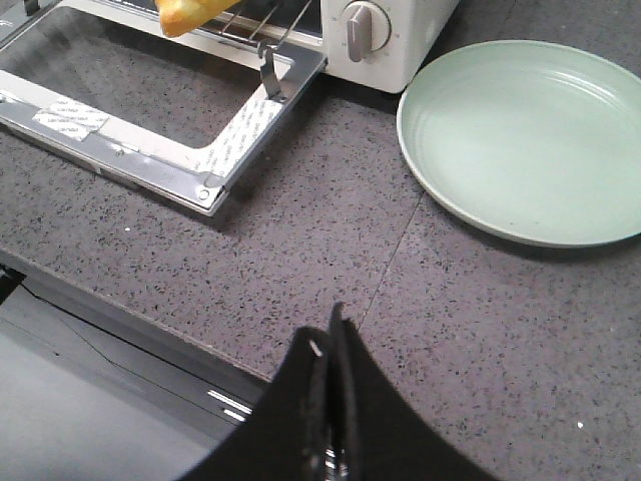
What distance is there between the spot at pixel (524, 133) and the spot at pixel (474, 314) in centimeters? Return JSON.
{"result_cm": 16}

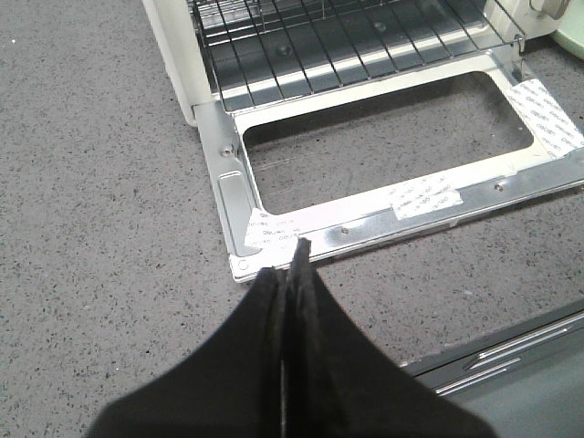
What distance is there between the spot at pixel (478, 15) and the spot at pixel (273, 224) in centimeters? Return JSON.
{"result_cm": 28}

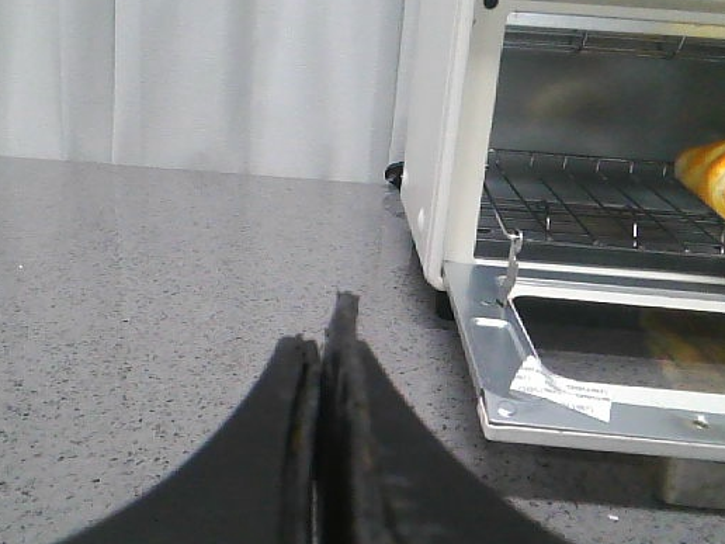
What distance is there between the spot at pixel (271, 526) and the spot at pixel (325, 394) in centimeters? Return JSON.
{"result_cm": 5}

